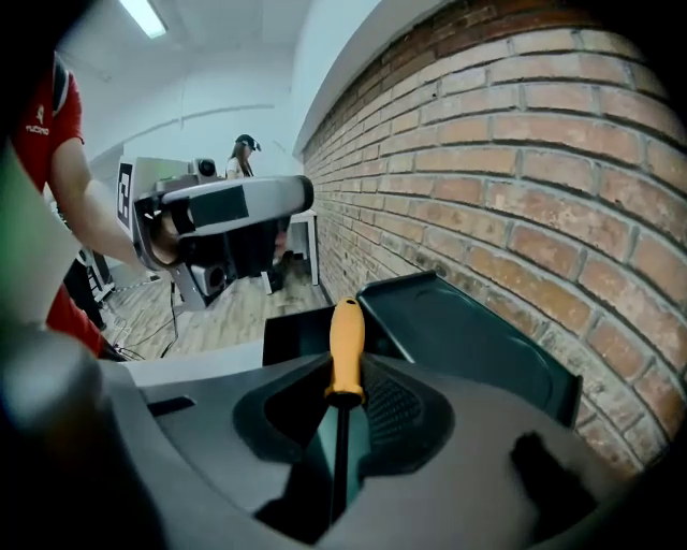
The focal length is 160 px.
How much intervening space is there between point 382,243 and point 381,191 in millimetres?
176

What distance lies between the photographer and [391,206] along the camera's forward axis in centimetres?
47.2

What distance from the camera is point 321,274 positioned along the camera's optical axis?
5.213 feet

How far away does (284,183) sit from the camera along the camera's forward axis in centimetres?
8.3

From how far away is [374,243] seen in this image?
0.605 m

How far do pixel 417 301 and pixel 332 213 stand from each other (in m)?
0.944

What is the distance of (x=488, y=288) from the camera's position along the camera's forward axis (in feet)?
0.791

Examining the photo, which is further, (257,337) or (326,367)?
(257,337)

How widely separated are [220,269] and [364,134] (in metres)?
0.690

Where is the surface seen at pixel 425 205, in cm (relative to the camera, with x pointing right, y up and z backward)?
(19.1, 16.6, -34.9)

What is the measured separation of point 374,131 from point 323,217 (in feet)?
2.663

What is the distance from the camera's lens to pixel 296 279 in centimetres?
181.3

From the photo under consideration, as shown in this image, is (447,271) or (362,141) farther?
(362,141)

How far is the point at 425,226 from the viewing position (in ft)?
1.191

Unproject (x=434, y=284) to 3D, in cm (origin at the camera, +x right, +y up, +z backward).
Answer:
(13.0, -1.3, -22.1)

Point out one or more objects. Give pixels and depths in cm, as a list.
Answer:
- black container [472, 332]: 14.3 cm

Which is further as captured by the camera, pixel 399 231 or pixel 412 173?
pixel 399 231

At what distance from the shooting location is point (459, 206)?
268 millimetres
